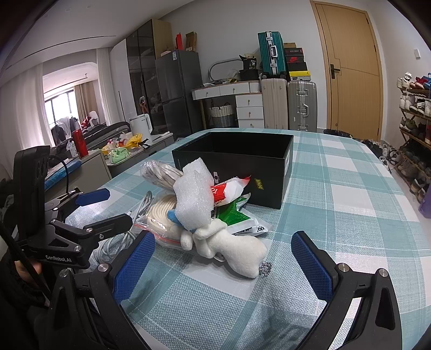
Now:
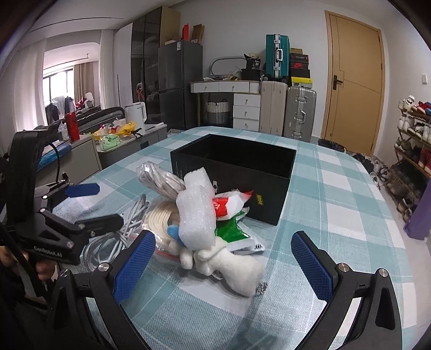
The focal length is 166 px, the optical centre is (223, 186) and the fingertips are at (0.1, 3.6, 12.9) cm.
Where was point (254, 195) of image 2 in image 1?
[252, 179]
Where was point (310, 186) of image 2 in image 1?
[313, 171]
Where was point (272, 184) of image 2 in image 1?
[268, 166]
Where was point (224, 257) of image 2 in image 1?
[224, 238]
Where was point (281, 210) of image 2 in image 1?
[284, 194]
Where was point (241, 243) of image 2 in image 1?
[242, 225]
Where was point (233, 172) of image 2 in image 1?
[231, 161]
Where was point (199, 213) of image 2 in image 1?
[194, 194]
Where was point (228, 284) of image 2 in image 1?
[230, 266]
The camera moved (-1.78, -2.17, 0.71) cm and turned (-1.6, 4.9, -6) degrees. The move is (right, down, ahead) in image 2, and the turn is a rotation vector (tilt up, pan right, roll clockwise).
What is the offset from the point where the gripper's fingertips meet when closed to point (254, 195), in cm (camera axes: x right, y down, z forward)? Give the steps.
In image 1: (252, 179)
Lens distortion: small
With the camera's turn undone = (252, 179) rotated by (1.6, -4.9, 6) degrees = (238, 177)
Parallax in y = 177 - 195 = -18 px
Pixels from centre = 177 - 186 = -9 px
Depth = (focal length * move down - pixels from centre * move ahead) / parallax = (166 * (-2.17) - (-9) * 0.71) / (-18) = (-360.22 - (-6.39)) / (-18) = -353.83 / (-18) = 19.7 cm
Right of the camera = (x - centre x) * depth / focal length = (254 - 223) * 19.7 / 166 = 3.7 cm
Down from the camera = (y - centre y) * depth / focal length = (195 - 186) * 19.7 / 166 = 1.1 cm
Offset = (right, down, depth) - fingertips = (3.7, 1.1, 19.7) - (0.1, 3.6, 12.9) = (3.6, -2.5, 6.8) cm
Between the fingers? no
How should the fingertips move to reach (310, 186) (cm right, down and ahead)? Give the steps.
In image 1: (313, 171)
Lens distortion: too large to triangulate
Depth ≈ 30.1 cm
Right of the camera ≈ 17.4 cm
Down from the camera ≈ 0.1 cm
Offset = (right, down, depth) - fingertips = (17.4, 0.1, 30.1) - (0.1, 3.6, 12.9) = (17.3, -3.5, 17.2) cm
Between the fingers? no
